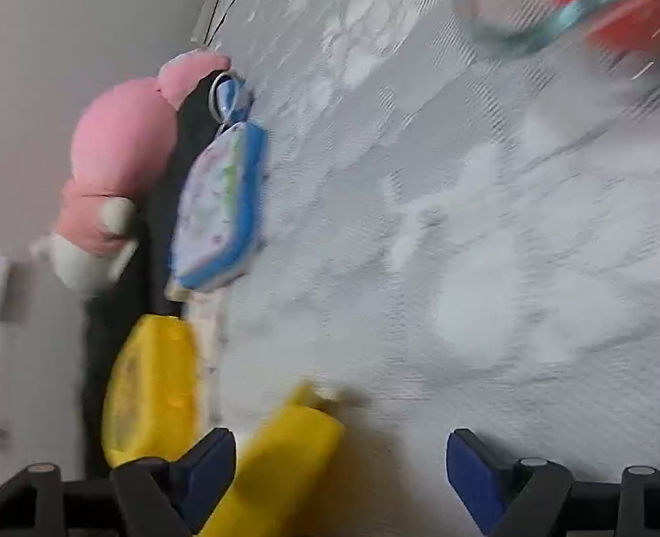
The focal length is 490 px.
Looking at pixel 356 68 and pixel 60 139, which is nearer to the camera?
pixel 356 68

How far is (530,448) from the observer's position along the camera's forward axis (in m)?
0.14

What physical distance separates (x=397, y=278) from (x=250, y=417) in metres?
0.17

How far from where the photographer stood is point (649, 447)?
10.3 centimetres

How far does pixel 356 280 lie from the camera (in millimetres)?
256

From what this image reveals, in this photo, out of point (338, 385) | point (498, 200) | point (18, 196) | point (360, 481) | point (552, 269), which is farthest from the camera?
point (18, 196)

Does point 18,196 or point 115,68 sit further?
point 115,68

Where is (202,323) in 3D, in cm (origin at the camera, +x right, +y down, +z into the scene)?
(-12.2, 5.1, 46.1)

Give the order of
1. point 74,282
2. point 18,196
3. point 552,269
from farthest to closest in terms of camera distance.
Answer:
point 18,196
point 74,282
point 552,269

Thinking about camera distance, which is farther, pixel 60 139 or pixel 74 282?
pixel 60 139

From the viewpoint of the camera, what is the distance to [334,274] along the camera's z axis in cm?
28.1

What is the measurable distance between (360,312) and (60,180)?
0.96 meters

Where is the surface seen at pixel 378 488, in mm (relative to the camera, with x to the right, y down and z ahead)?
(21, 93, 196)

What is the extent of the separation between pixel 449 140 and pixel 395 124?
0.05 metres

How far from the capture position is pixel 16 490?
6.9cm

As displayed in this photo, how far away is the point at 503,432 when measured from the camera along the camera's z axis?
0.15 metres

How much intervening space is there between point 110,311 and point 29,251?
42.0cm

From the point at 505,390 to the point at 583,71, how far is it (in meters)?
0.12

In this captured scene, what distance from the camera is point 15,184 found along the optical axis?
2.959ft

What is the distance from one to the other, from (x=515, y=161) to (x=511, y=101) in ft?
0.10

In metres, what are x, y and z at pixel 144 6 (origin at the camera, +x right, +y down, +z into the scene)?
(-0.504, -0.730, 1.156)

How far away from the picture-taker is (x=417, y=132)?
0.24m

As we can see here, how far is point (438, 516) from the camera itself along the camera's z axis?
0.16m
